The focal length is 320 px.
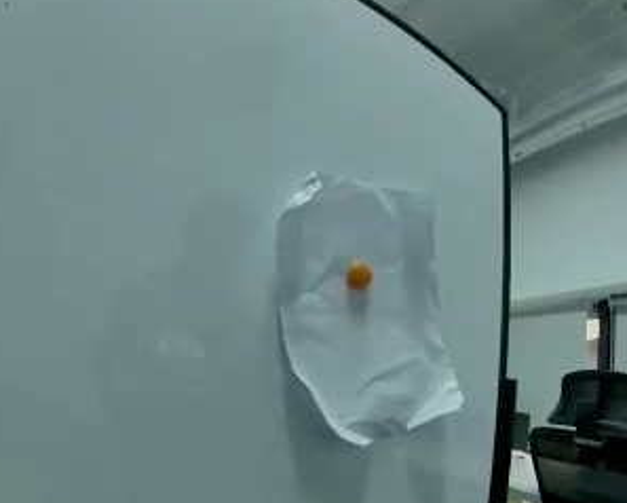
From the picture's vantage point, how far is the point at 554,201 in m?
1.96

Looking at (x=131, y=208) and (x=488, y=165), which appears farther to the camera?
(x=488, y=165)

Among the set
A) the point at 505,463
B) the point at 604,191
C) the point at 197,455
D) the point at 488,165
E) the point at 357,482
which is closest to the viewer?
the point at 197,455

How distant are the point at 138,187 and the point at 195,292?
0.11 m

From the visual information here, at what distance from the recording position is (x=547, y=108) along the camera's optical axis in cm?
192.0

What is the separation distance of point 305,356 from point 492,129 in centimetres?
57.6

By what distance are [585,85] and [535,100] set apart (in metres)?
0.43

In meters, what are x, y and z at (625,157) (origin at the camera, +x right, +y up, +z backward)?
(1.918, 0.799, -1.525)

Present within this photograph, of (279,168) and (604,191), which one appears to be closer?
(279,168)

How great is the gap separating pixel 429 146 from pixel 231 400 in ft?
1.42

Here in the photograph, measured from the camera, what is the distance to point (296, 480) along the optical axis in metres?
0.26

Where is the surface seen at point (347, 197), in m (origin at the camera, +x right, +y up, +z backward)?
(0.036, 0.061, -0.373)

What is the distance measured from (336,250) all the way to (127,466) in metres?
0.28

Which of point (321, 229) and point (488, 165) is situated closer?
point (321, 229)

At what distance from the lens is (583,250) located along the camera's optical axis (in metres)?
1.63

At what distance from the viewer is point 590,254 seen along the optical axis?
1.58 m

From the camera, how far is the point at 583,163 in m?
1.82

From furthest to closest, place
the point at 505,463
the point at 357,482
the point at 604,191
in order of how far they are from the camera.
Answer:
the point at 604,191, the point at 505,463, the point at 357,482

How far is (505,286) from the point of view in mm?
480

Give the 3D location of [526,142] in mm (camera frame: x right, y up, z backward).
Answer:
(1515, 928, -2129)

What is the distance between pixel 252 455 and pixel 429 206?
14.05 inches

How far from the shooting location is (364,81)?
0.45m

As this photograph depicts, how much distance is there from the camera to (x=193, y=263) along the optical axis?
296 millimetres
